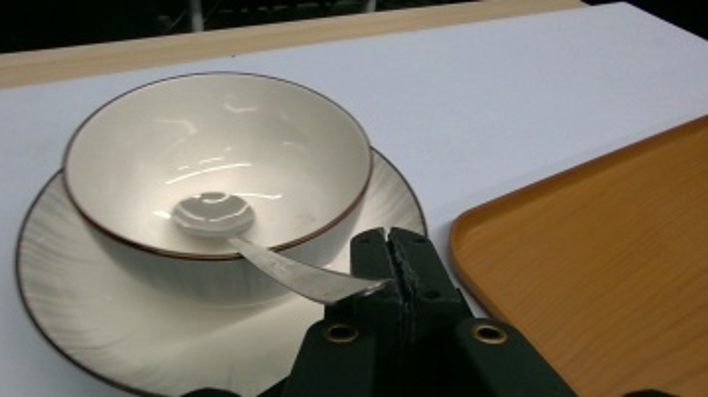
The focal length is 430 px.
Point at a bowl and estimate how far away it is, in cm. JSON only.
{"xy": [244, 135], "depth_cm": 21.4}
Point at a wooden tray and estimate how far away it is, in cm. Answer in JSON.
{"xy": [614, 257], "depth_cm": 26.1}
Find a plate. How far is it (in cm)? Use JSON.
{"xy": [165, 346], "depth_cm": 17.0}
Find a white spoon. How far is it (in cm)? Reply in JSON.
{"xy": [214, 214], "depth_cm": 20.4}
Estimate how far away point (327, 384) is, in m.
0.06
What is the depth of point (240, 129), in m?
0.21
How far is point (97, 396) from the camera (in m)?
0.17
